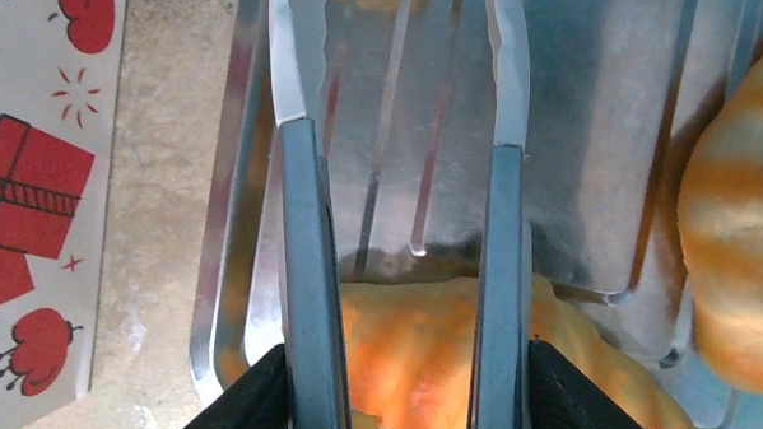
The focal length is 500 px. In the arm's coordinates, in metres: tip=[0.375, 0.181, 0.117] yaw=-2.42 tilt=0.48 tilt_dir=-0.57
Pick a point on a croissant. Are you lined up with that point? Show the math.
Croissant: pixel (423, 374)
Where the gripper would land: (448, 281)
Gap right in the picture: about -0.006 m
Gap up in the picture: about -0.024 m
Picture right, in the arm's axes = (cos(yaw), sin(yaw)) = (cos(-2.42), sin(-2.42)) = (-0.751, -0.661)
Picture up, in the arm's axes = (-sin(yaw), cos(yaw)) = (0.661, -0.751)
Move = gap right * picture right + gap up * picture up = -0.006 * (-0.751, -0.661) + (-0.024) * (0.661, -0.751) = (-0.011, 0.022) m
New position = tip + move = (0.375, 0.181) + (-0.011, 0.022) = (0.364, 0.203) m
Length of the move = sqrt((-0.011)^2 + 0.022^2) = 0.025 m
Lined up (within 0.02 m)? 0.025 >= 0.02, so no
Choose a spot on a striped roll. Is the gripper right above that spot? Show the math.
Striped roll: pixel (748, 265)
Where the gripper would land: (448, 281)
Gap right in the picture: about 0.096 m
Gap up in the picture: about 0.009 m
Picture right, in the arm's axes = (cos(yaw), sin(yaw)) = (cos(-2.42), sin(-2.42)) = (-0.751, -0.661)
Picture up, in the arm's axes = (-sin(yaw), cos(yaw)) = (0.661, -0.751)
Move = gap right * picture right + gap up * picture up = 0.096 * (-0.751, -0.661) + 0.009 * (0.661, -0.751) = (-0.066, -0.070) m
New position = tip + move = (0.375, 0.181) + (-0.066, -0.070) = (0.309, 0.111) m
Length of the move = sqrt((-0.066)^2 + (-0.070)^2) = 0.096 m
Lined up (within 0.02 m)? 0.096 >= 0.02, so no
